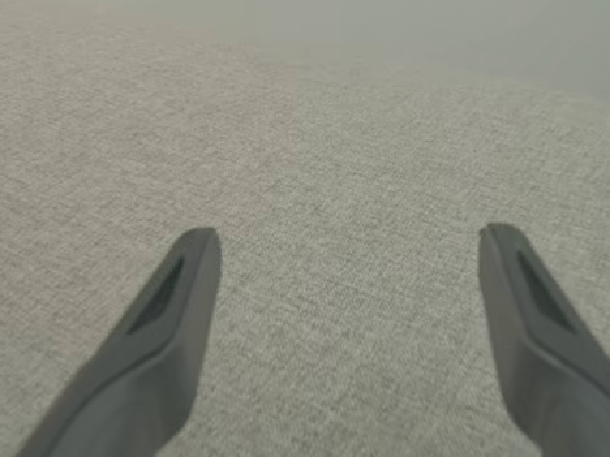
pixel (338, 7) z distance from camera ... 63.0 centimeters.
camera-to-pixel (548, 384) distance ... 7.7 centimeters.
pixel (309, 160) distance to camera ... 22.3 centimeters.
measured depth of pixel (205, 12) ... 72.3 centimeters.
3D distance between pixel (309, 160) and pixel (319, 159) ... 0.4 centimeters.
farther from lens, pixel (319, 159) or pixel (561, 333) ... Pixel (319, 159).
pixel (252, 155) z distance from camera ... 22.8 centimeters.
